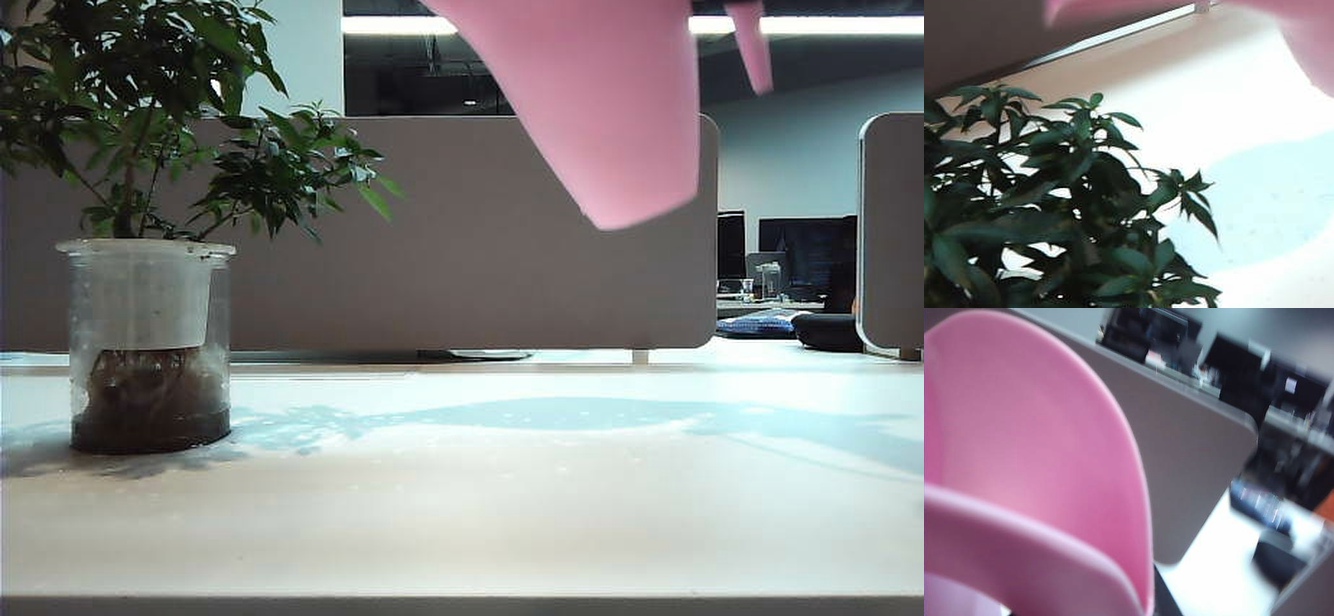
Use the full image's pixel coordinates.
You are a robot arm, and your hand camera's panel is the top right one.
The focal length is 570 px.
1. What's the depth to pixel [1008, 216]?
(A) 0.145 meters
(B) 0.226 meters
B
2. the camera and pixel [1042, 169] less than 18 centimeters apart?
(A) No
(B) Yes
A
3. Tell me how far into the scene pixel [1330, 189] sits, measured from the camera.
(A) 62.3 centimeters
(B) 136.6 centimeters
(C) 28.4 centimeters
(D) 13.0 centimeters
A
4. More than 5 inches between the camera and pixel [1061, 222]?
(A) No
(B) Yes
B
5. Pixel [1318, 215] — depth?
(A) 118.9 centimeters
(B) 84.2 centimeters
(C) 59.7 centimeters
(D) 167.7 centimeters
C
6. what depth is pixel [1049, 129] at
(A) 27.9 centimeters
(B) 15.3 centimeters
A
